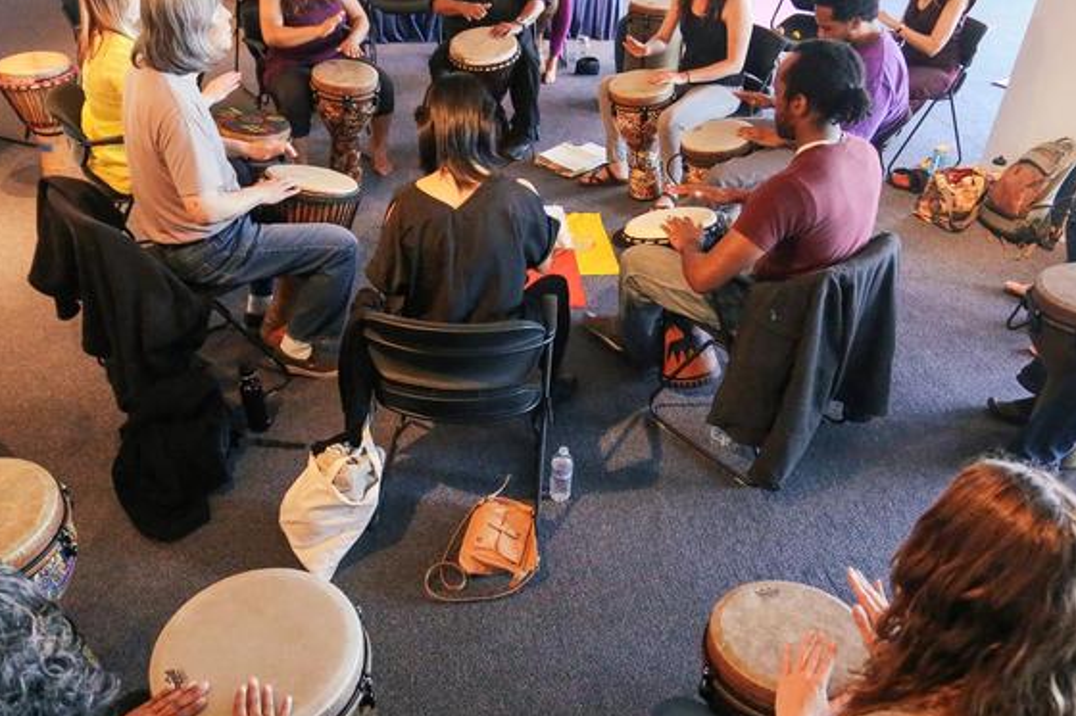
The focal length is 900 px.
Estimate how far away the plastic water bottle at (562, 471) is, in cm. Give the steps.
Edge pixels: (562, 445), (559, 504)
Real span ≈ 18.7 cm
Span in pixels = sqrt((562 - 559)^2 + (504 - 445)^2) = 59 px
Depth = focal length * real span / span in pixels = 900 * 18.7 / 59 = 285.3 cm
